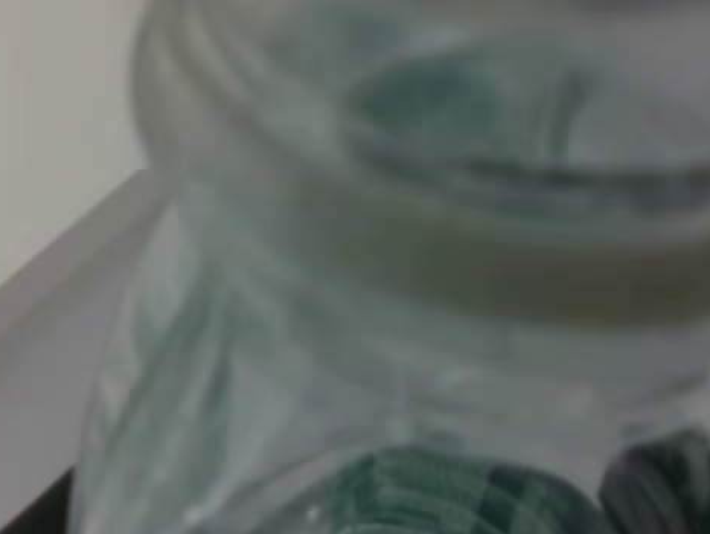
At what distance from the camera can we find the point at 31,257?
0.969 ft

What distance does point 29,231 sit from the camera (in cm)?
28.3

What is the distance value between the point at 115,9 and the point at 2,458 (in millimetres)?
168

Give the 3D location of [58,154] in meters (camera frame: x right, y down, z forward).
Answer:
(-0.085, -0.032, 0.265)

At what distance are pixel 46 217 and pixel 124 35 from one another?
0.07 metres

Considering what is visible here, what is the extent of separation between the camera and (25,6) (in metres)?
0.21

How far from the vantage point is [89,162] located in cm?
27.8

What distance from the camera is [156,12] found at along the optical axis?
0.24 meters

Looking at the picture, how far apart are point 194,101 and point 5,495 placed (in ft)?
0.50

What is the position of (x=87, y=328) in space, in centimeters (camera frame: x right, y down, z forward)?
(-9.5, 2.2, 33.0)

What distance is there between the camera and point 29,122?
0.25m

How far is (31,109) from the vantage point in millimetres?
242

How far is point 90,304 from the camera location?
0.33 meters

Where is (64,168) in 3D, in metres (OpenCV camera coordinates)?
(-0.085, -0.029, 0.272)

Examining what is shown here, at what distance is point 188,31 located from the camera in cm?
25.4
